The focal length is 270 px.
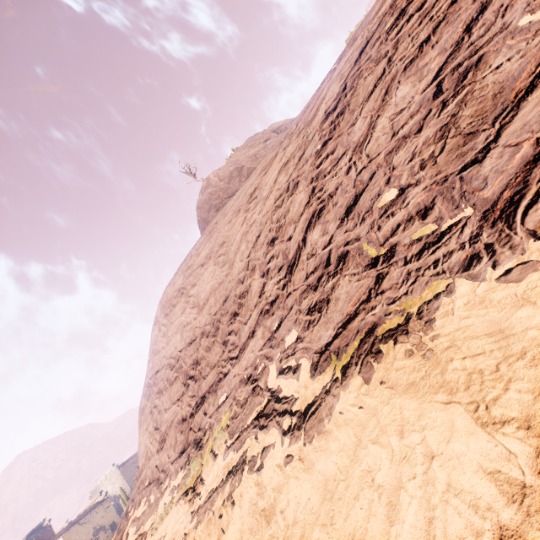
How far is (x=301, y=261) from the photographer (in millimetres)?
6289

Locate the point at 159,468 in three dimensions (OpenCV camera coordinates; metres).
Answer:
(-4.03, 7.22, 9.80)

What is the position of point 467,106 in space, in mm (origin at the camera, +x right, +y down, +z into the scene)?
(2449, -2021, 3342)

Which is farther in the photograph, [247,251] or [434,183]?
[247,251]

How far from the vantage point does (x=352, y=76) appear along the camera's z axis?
23.5 ft

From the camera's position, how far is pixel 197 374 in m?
10.4

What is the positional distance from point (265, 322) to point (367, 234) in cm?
380

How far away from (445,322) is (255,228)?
8.33 m

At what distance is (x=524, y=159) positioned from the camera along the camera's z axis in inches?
92.5

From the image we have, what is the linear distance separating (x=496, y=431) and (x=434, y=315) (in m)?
1.22

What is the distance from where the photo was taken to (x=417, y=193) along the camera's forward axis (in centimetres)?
355

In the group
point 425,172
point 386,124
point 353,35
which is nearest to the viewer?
point 425,172

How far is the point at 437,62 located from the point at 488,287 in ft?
13.6

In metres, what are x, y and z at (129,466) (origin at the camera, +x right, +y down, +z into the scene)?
(-33.50, 46.77, 64.38)

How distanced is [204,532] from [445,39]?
8424 mm

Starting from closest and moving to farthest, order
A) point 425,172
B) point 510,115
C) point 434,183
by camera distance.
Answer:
point 510,115 → point 434,183 → point 425,172

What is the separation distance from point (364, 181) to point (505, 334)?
12.5 ft

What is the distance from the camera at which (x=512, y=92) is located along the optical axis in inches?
110

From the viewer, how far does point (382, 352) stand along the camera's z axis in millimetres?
2830

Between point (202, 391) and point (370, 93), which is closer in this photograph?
point (370, 93)

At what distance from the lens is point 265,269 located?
8227 millimetres

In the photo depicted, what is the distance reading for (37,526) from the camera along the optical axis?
168 ft

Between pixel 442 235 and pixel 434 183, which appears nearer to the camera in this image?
pixel 442 235
